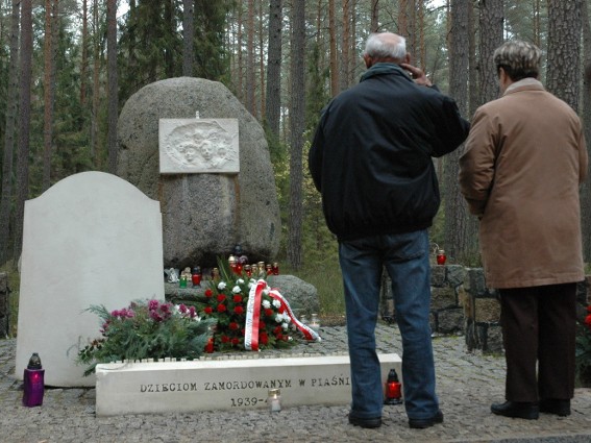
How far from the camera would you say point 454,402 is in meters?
5.20

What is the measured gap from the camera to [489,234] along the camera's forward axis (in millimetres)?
4704

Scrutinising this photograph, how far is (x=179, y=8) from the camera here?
22065 mm

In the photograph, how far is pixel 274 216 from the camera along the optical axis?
1100cm

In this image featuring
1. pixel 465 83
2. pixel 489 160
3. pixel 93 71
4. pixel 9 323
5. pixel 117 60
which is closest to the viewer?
pixel 489 160

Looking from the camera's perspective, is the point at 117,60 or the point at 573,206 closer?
the point at 573,206

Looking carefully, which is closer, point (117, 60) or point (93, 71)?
point (117, 60)

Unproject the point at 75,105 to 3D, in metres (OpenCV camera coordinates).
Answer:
(-8.13, -4.28, 31.20)

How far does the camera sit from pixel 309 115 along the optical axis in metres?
30.4

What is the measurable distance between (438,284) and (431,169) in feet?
15.4

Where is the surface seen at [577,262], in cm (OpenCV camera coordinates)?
(154, 22, 462)

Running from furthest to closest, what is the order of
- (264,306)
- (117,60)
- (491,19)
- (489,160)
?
(117,60) > (491,19) > (264,306) > (489,160)

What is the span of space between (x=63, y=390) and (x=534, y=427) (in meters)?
3.42

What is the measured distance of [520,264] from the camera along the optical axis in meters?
4.55

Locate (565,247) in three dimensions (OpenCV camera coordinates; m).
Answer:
(1.47, 0.14, 4.59)

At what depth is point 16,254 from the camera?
23.7 meters

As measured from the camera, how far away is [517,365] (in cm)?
460

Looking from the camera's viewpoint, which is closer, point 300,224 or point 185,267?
point 185,267

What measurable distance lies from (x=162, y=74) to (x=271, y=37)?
3.86 meters

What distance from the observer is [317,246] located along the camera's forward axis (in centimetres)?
2827

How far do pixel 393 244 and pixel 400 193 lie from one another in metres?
0.27

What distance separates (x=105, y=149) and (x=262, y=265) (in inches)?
635

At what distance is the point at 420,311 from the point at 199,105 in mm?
6668
